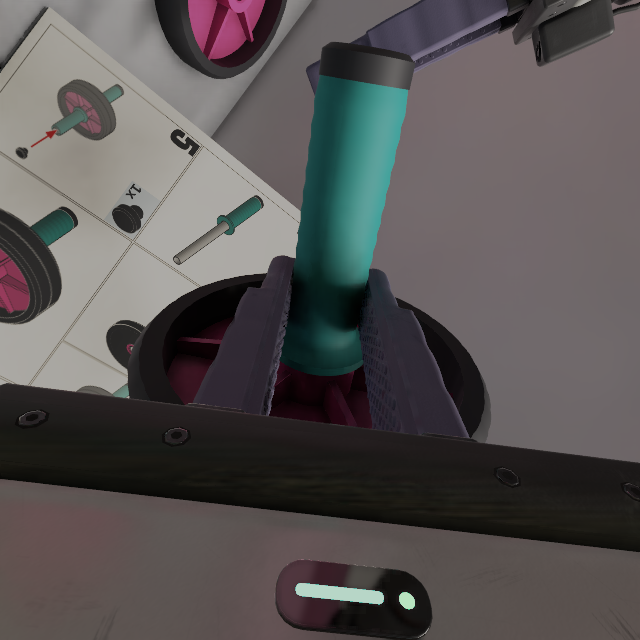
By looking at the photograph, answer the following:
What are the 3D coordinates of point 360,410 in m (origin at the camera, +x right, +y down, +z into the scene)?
(0.020, 0.045, 0.204)

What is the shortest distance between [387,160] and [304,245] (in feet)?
0.150

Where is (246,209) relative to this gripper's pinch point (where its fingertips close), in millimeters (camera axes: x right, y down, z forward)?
(-69, -81, 161)

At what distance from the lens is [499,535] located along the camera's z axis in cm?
6.5

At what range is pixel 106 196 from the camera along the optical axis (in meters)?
0.336

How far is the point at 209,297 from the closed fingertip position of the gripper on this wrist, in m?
0.073

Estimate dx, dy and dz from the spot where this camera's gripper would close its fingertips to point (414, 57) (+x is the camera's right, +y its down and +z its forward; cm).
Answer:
(5.3, -13.8, 3.8)

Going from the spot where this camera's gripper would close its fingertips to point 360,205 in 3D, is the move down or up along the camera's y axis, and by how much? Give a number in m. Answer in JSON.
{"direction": "up", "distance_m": 0.026}

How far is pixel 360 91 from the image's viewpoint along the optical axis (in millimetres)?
136

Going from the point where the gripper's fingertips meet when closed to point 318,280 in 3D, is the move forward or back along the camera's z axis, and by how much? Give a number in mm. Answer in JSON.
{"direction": "back", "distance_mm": 35}

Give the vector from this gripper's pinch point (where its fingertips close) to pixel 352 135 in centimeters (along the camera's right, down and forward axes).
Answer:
(0.8, -4.6, -6.5)

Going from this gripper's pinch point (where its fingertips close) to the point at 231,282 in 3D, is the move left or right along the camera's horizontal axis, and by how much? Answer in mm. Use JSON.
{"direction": "left", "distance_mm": 57}

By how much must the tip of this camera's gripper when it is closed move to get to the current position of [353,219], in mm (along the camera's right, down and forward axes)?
(10, -21, -49)

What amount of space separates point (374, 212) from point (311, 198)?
25 millimetres

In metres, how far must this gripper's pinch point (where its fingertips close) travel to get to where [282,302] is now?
0.059

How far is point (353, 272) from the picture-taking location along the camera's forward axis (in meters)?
0.171

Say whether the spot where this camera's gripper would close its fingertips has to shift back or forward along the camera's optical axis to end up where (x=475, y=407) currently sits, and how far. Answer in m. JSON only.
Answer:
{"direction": "back", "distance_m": 0.024}

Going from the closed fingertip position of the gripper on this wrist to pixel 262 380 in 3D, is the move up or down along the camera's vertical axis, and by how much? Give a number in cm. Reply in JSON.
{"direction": "down", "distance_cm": 3.3}

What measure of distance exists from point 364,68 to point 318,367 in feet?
0.377

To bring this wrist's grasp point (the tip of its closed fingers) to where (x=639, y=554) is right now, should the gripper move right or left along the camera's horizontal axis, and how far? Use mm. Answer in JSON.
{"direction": "right", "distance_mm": 46}
